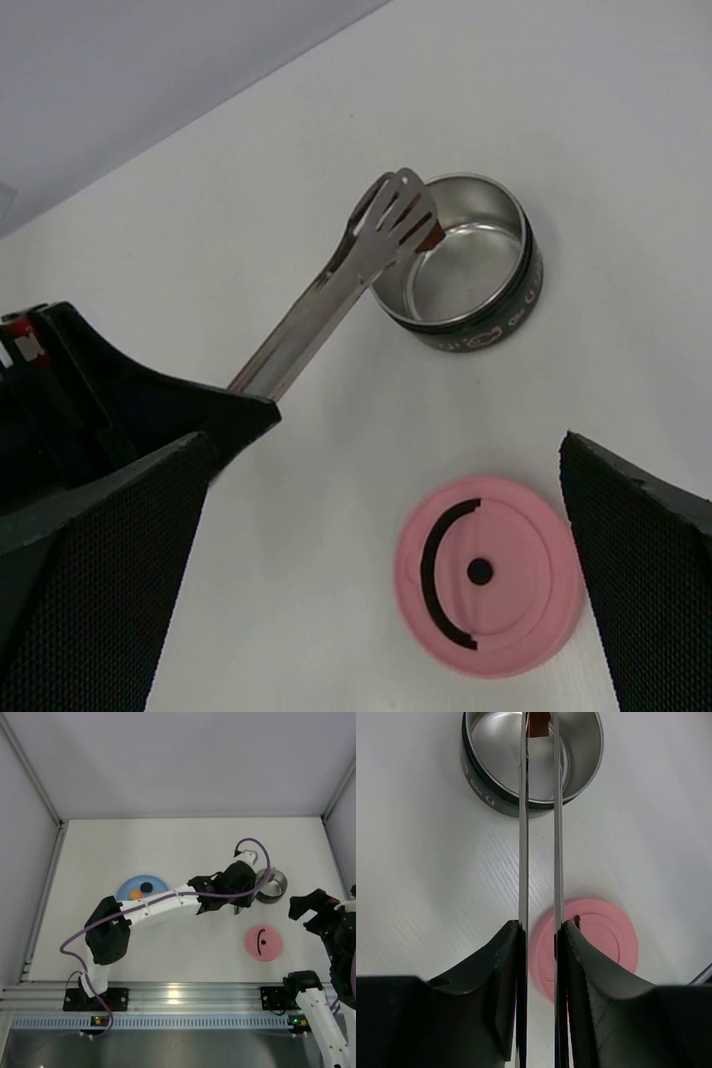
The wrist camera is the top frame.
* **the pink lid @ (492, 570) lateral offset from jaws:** 6 cm right
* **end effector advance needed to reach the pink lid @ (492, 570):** 5 cm
